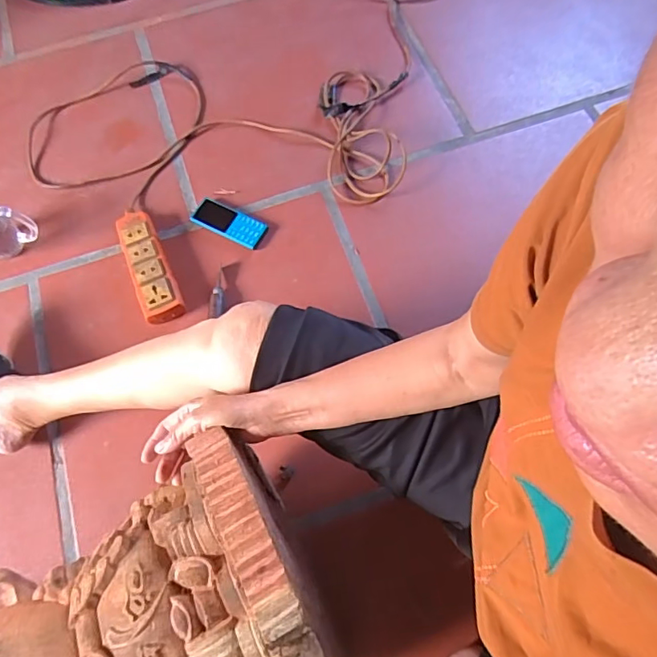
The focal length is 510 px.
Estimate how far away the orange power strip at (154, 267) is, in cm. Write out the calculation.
Edges: (128, 212), (169, 321)
True size across the view ≈ 18.8 cm
Apparent size = √((169 - 128)² + (321 - 212)²) = 116 px
Distance from the camera = focal length · true size / apparent size = 510 · 18.8 / 116 = 82.7 cm
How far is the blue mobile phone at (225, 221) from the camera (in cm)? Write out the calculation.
Edges: (196, 207), (263, 239)
True size across the view ≈ 12.4 cm
Apparent size = √((263 - 196)² + (239 - 207)²) = 74 px
Distance from the camera = focal length · true size / apparent size = 510 · 12.4 / 74 = 85.5 cm
